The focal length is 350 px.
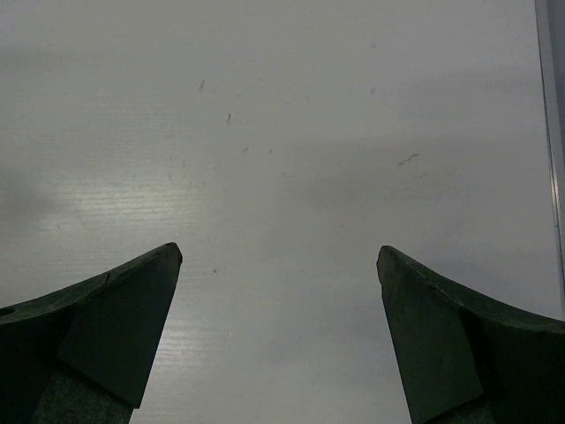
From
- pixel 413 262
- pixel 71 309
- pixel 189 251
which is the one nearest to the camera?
pixel 71 309

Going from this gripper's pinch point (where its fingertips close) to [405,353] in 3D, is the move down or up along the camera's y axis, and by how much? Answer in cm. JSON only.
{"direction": "down", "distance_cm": 2.9}

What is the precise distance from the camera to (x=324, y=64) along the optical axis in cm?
28.6

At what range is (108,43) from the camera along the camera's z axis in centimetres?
28.2

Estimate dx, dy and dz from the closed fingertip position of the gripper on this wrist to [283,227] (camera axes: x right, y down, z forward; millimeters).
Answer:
(1, -5, 125)

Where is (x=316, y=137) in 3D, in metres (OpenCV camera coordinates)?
(0.022, -0.059, 0.281)

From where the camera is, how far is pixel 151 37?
0.930 ft

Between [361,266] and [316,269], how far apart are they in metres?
0.04

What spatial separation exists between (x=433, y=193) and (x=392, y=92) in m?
0.09

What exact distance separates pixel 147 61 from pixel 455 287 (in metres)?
0.28

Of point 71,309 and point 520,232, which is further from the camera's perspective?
point 520,232

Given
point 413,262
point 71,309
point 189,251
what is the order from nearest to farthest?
point 71,309 → point 413,262 → point 189,251

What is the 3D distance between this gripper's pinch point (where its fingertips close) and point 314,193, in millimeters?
134

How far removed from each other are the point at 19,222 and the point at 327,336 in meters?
0.26

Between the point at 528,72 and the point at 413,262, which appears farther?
the point at 528,72

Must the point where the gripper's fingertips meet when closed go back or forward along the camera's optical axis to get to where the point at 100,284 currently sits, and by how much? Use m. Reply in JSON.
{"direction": "back", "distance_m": 0.052}

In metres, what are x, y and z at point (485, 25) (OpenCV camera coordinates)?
(0.168, -0.158, 0.293)

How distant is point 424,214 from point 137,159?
234mm

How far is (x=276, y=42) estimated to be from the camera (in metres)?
0.29

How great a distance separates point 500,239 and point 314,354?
0.18 meters

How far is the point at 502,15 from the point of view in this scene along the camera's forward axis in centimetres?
29.4

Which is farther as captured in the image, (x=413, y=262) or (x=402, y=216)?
(x=402, y=216)

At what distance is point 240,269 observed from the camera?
0.27 meters

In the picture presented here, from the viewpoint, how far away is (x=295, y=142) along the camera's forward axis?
11.03 inches

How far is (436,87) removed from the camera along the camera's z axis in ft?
0.94

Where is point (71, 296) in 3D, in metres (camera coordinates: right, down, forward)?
(-0.056, 0.022, 0.089)

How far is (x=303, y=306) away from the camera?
10.63 inches
